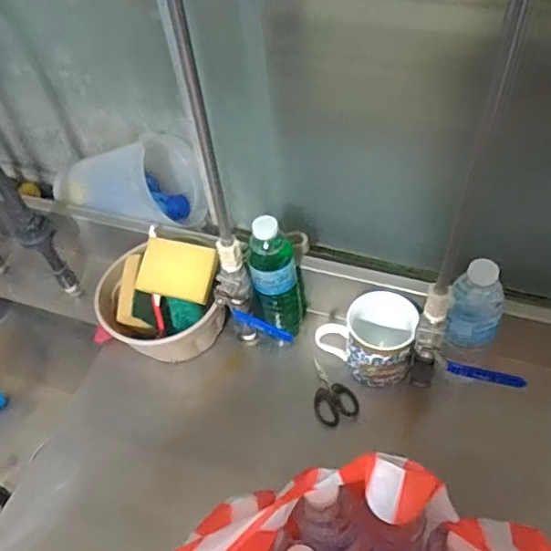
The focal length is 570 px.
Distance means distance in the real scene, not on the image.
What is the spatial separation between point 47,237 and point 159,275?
0.17 metres

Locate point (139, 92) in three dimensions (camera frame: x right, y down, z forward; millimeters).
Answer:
(-196, -263, 826)

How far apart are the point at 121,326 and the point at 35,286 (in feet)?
0.87

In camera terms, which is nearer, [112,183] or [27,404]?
[112,183]

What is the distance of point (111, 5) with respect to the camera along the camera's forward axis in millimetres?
728

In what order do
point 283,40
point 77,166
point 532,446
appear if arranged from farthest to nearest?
1. point 77,166
2. point 532,446
3. point 283,40

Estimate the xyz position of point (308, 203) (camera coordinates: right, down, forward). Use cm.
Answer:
(4.8, -10.4, 83.2)

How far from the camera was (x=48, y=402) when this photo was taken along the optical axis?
1194mm

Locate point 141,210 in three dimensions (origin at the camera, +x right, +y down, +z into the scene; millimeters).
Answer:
(-193, -94, 828)

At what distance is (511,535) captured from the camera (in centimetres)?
45.7

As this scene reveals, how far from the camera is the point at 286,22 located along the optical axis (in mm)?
704

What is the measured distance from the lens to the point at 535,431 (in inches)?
30.81

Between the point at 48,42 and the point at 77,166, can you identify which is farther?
the point at 77,166

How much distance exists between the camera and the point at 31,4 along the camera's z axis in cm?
77.0

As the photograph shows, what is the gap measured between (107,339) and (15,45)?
1.479 feet

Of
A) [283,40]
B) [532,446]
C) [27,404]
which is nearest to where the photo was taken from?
[283,40]

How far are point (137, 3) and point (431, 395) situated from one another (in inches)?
25.86

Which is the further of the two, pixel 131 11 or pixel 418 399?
pixel 418 399

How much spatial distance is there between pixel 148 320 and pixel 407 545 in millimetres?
434

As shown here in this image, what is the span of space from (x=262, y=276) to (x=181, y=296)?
0.15m

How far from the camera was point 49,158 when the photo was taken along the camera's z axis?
1.00 m

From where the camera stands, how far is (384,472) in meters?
0.43

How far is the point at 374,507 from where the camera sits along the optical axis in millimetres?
412
